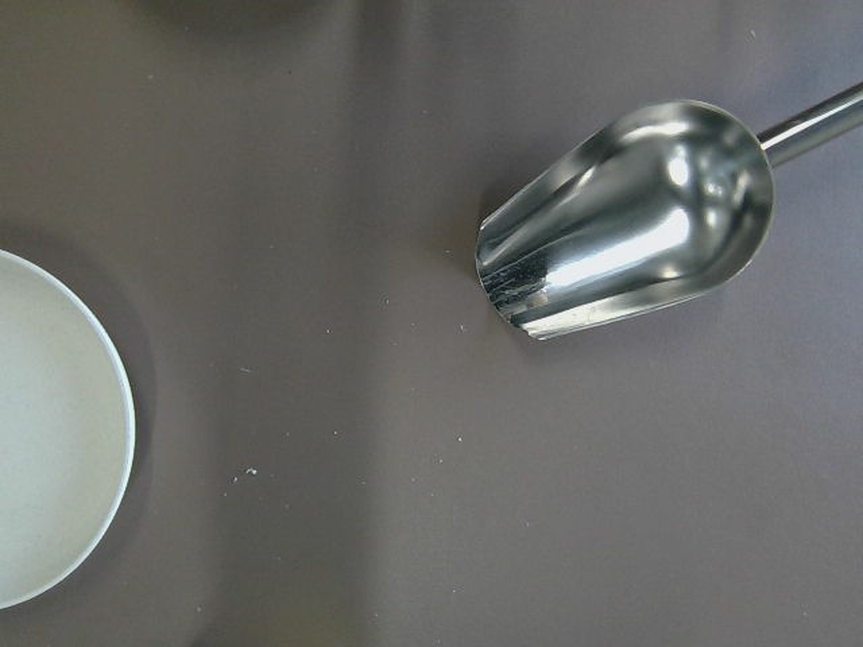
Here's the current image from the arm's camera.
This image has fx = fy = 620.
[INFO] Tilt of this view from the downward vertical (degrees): 3 degrees
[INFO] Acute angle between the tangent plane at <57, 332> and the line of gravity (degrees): 84 degrees
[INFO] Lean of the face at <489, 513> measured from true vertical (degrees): 90 degrees
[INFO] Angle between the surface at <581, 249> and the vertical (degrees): 79 degrees
